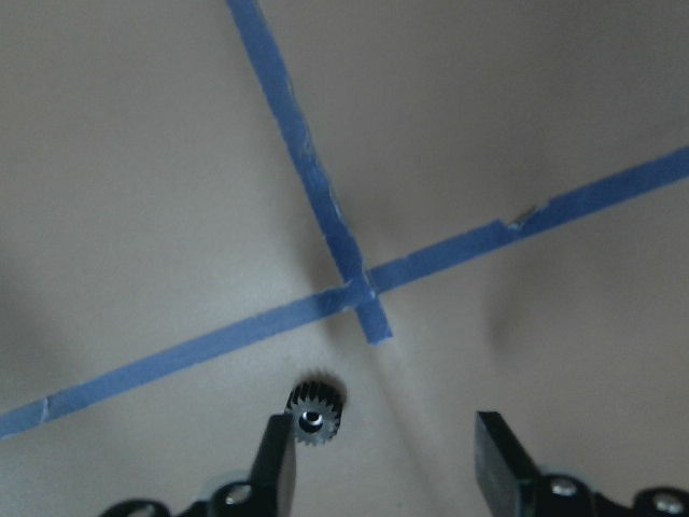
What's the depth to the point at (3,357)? Approximately 199 mm
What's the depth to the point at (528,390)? Approximately 190 mm
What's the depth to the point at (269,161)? Approximately 173 mm
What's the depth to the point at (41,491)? Approximately 215 mm
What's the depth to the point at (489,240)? Approximately 176 mm
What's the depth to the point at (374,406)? Approximately 195 mm
